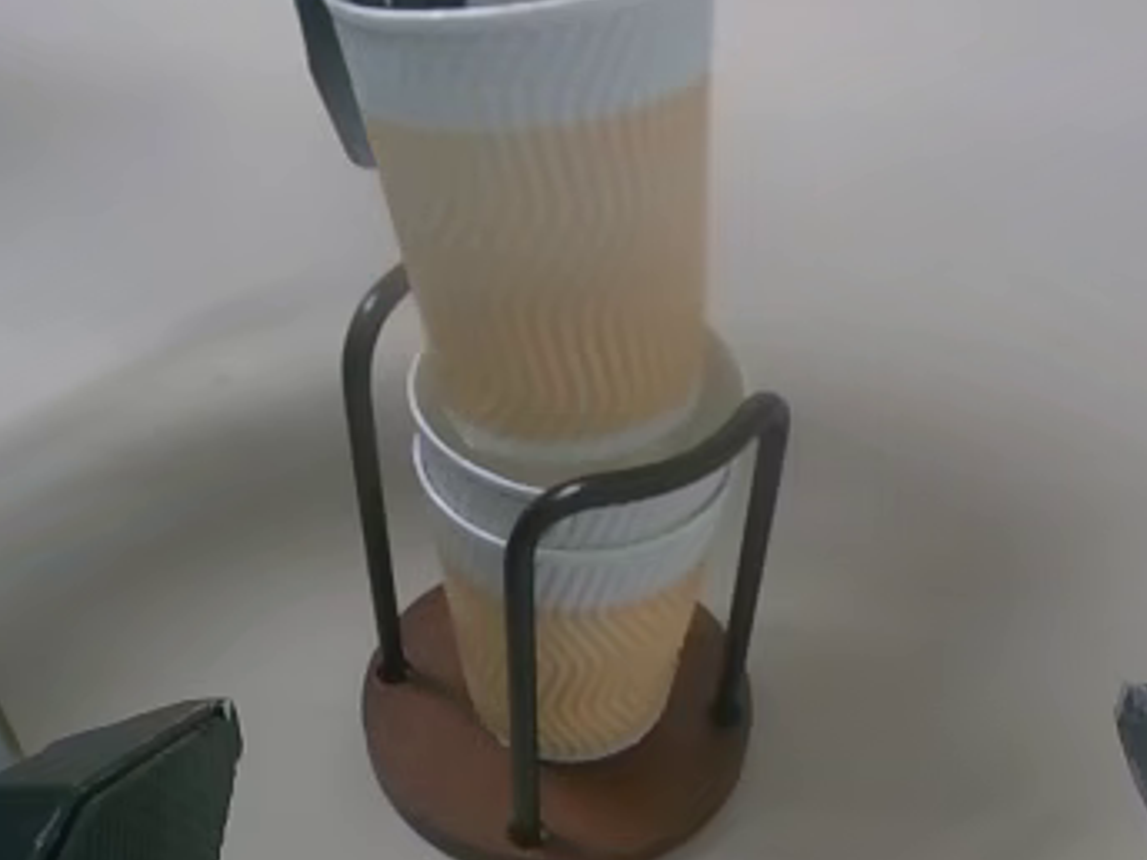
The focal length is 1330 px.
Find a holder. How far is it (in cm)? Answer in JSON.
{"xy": [628, 805], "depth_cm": 32.9}
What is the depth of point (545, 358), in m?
0.25
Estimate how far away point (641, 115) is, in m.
0.22
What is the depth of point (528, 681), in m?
0.28
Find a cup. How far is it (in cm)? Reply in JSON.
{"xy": [531, 111], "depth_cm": 21.3}
